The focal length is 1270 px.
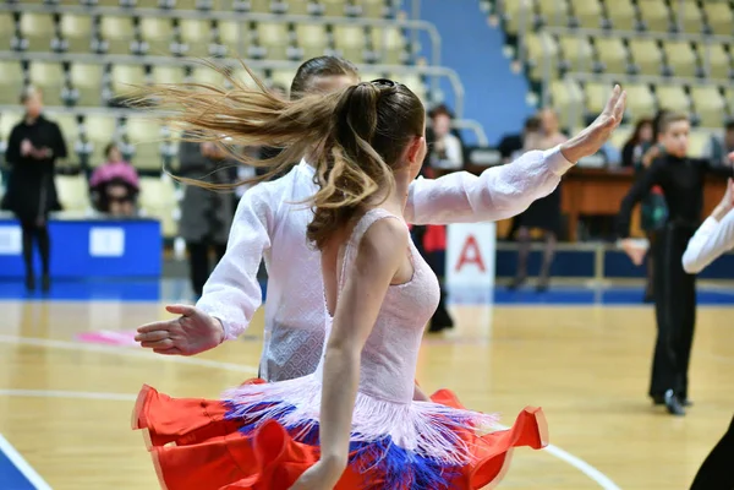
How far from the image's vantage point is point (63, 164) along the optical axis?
1479cm

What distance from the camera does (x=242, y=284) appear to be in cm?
340

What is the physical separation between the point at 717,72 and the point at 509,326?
9773mm

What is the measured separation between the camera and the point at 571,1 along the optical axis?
19.4 m

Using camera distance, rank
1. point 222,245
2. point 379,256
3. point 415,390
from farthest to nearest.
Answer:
1. point 222,245
2. point 415,390
3. point 379,256

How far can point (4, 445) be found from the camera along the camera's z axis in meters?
5.57

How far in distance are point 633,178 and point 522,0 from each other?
14.1ft

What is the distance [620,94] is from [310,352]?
3.81 feet

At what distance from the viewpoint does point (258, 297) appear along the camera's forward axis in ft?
11.3

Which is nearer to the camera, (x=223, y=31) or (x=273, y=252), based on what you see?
(x=273, y=252)

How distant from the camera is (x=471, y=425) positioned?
10.4ft

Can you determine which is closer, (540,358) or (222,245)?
(540,358)

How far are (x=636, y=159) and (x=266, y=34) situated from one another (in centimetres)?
571

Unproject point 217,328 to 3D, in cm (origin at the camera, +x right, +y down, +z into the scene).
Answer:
(-37, 20, 310)

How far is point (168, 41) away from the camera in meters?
16.4

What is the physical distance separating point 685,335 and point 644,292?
7.71 metres

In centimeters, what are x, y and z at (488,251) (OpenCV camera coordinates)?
(141, 8, 1470)

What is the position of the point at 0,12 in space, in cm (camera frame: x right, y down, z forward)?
(-468, -296, 1622)

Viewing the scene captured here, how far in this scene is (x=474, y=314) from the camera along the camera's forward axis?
11656mm

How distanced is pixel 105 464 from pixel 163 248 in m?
9.74

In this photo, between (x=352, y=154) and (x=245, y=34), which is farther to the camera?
(x=245, y=34)

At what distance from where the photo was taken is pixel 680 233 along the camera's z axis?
6926 millimetres

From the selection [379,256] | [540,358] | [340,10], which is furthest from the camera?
[340,10]
